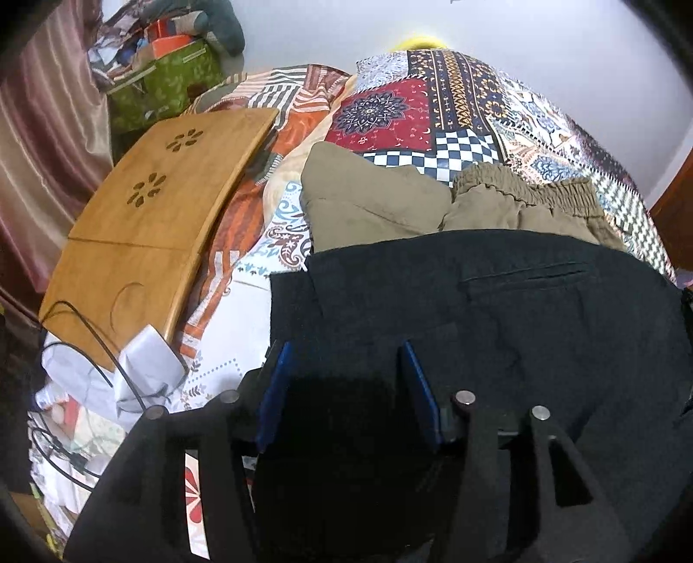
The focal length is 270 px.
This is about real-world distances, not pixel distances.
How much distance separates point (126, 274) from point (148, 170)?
0.709 feet

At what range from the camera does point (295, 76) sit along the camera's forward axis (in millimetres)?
567

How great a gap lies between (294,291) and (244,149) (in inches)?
12.88

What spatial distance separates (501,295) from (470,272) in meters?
0.023

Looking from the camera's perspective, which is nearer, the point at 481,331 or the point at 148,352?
the point at 481,331

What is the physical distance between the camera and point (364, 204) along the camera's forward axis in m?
0.191

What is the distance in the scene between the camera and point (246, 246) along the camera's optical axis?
31.8 centimetres

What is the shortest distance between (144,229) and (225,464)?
0.359 meters

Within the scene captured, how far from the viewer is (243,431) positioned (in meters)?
0.061

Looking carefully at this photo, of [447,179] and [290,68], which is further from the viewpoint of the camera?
[290,68]

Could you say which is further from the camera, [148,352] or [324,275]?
[148,352]

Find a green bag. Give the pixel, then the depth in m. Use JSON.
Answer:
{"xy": [165, 87], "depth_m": 0.676}

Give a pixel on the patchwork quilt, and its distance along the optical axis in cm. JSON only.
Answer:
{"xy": [433, 100], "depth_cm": 33.2}

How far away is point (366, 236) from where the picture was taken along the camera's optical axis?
0.182m

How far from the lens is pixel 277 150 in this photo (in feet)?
1.636

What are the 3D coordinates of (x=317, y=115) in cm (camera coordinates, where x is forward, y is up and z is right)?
(53.1, 38.1, -6.9)

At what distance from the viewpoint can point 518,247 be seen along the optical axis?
0.146 metres

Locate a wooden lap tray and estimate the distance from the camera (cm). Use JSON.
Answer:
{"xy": [152, 217], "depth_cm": 29.1}

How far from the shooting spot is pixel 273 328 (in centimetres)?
14.7

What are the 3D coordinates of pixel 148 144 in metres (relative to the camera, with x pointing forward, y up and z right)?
(0.383, 0.281, -0.414)
